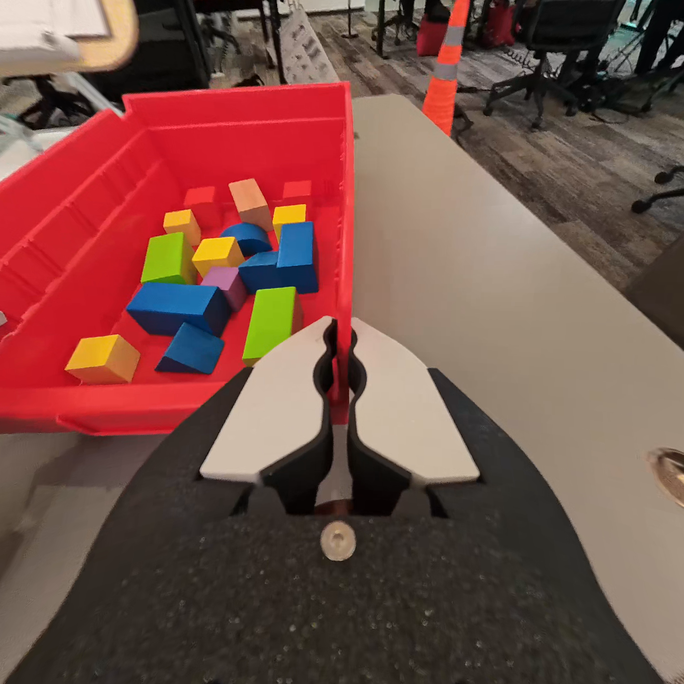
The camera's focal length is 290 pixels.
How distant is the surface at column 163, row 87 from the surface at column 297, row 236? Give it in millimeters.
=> 1709 millimeters
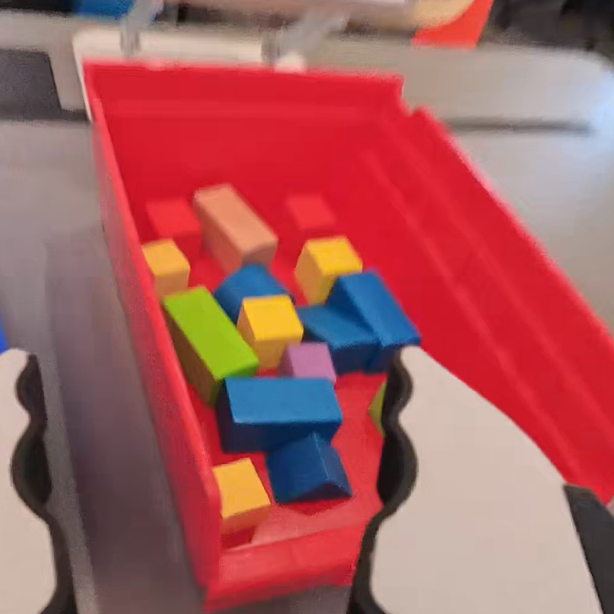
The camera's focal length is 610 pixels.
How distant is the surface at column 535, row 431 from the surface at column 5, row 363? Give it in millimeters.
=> 295 millimeters
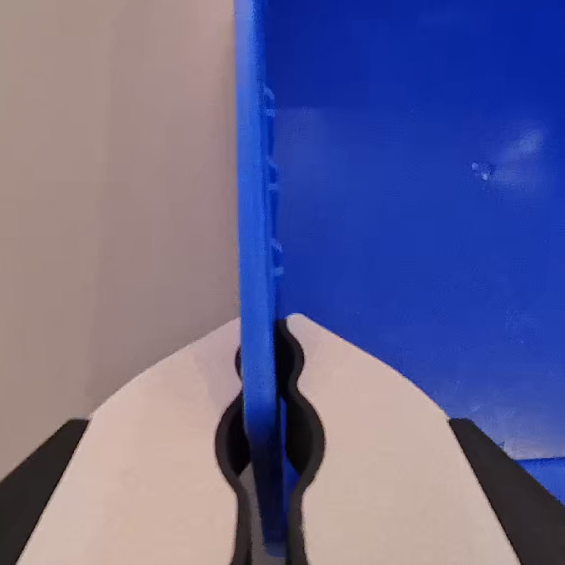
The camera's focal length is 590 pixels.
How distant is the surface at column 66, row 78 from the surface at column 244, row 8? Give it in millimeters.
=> 146 millimeters
